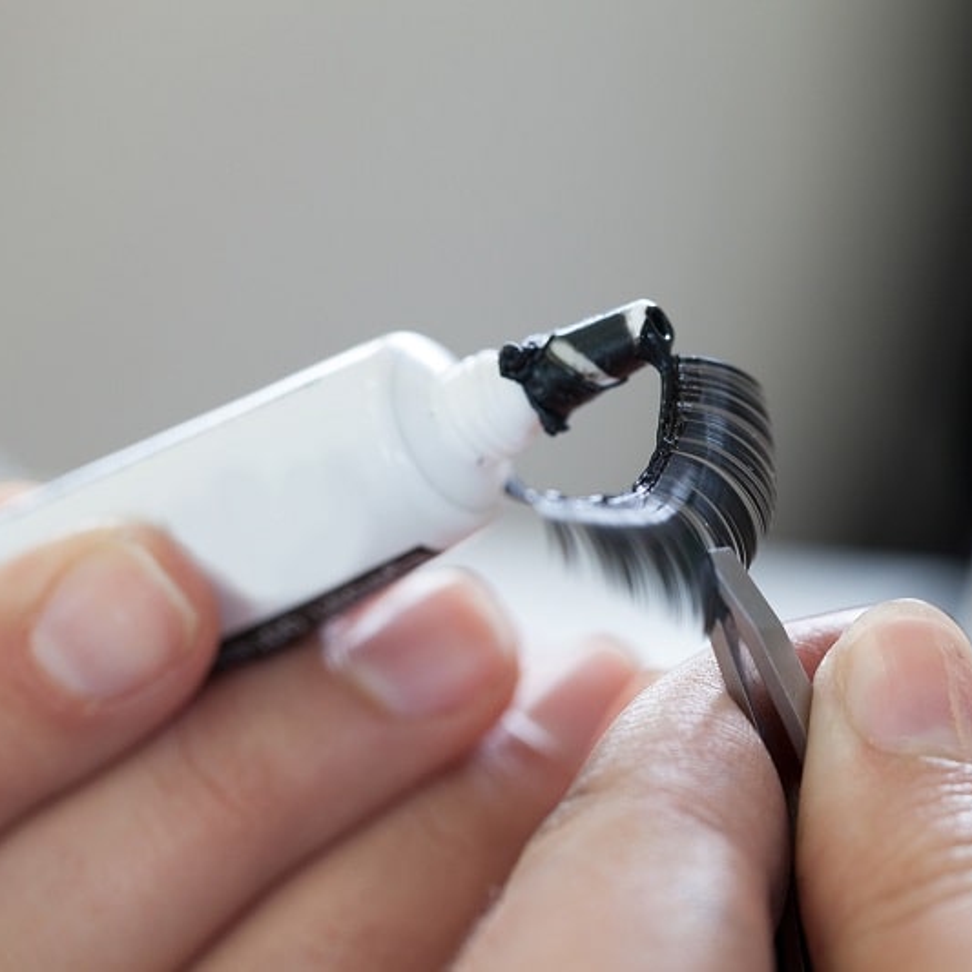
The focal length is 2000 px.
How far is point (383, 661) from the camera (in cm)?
21.9
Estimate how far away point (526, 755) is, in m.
0.225
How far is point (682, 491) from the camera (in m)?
0.187
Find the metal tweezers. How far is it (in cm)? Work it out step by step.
Pixel: (766, 704)
Edges: (726, 548), (806, 967)
Span in the image = sqrt((806 - 726)^2 + (967 - 548)^2) = 427 px
Physical span: about 3.7 cm
Distance from the camera = focal length * physical span / span in the image = 2000 * 3.7 / 427 = 17.3 cm
